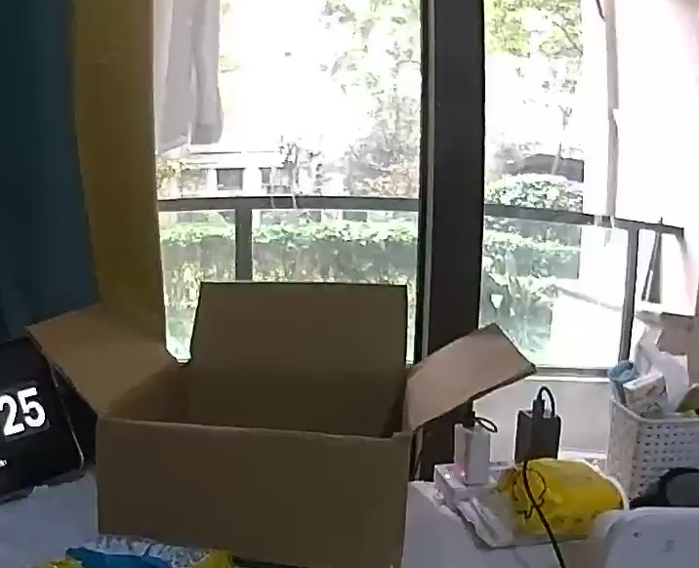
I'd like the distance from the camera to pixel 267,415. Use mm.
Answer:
707 millimeters.
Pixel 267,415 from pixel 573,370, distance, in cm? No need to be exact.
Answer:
186 centimeters.
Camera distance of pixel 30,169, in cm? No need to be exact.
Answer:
60 centimeters.
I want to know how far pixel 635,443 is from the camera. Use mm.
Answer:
559 millimeters.
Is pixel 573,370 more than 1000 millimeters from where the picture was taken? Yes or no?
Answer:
Yes.
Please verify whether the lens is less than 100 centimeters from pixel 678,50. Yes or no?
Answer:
No.
